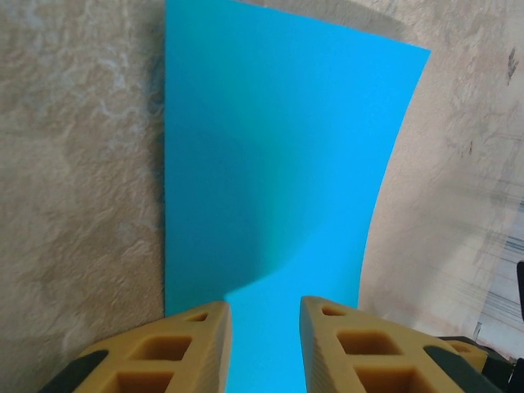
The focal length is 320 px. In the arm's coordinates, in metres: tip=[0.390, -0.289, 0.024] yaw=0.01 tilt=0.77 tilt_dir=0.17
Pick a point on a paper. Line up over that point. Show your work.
Paper: at (278, 164)
Going straight down, the gripper lands at: (247, 301)
Offset right in the picture ≈ 0.009 m
Offset up in the picture ≈ 0.042 m
Picture right, in the arm's axes = (cos(yaw), sin(yaw)) = (cos(0.01), sin(0.01)) = (1.000, 0.010)
Picture up, in the arm's axes = (-sin(yaw), cos(yaw)) = (-0.010, 1.000)
Move = offset right × picture right + offset up × picture up = 0.009 × (1.000, 0.010) + 0.042 × (-0.010, 1.000) = (0.009, 0.042) m
New position = tip + move = (0.390, -0.289) + (0.009, 0.042) = (0.399, -0.247) m
Length of the move = √(0.009² + 0.042²) = 0.043 m
Lined up to begin with (within 0.02 m)? 0.043 ≥ 0.02, so no
